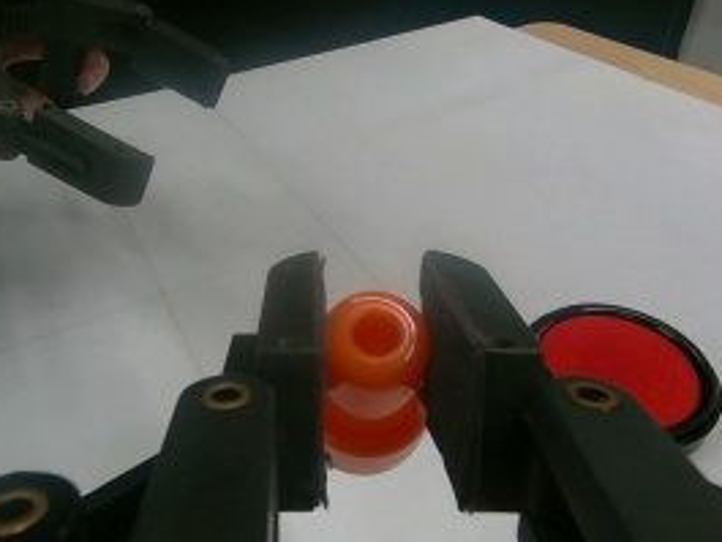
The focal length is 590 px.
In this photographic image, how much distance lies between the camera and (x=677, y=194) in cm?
33.5

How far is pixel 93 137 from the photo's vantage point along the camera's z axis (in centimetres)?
18.8

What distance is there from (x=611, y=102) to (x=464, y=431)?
1.344ft

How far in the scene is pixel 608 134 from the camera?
39.0cm

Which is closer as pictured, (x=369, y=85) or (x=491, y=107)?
(x=491, y=107)

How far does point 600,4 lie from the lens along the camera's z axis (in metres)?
1.15

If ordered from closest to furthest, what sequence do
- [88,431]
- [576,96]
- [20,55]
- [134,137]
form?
[88,431] < [20,55] < [134,137] < [576,96]

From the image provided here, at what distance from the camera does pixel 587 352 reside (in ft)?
0.76

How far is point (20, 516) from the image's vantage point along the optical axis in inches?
2.17

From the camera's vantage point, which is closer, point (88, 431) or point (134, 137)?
point (88, 431)

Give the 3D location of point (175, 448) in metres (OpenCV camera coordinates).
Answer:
(-0.019, 0.018, 0.060)

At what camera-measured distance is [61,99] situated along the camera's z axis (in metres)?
0.26

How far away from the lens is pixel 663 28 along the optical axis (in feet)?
4.17

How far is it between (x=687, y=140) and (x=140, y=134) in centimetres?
36.1

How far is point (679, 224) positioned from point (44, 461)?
12.29 inches

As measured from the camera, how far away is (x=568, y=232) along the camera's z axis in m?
0.31

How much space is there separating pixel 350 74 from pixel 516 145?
16.5cm

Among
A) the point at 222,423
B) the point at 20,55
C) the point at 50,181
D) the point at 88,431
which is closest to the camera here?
the point at 222,423

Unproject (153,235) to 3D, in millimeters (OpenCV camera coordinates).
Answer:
(-113, -19, 315)

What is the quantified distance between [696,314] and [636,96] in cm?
22.9

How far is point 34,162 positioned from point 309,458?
17.0 cm

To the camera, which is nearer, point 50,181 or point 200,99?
point 200,99

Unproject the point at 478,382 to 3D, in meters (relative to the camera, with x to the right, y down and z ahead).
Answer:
(0.014, 0.014, 0.075)
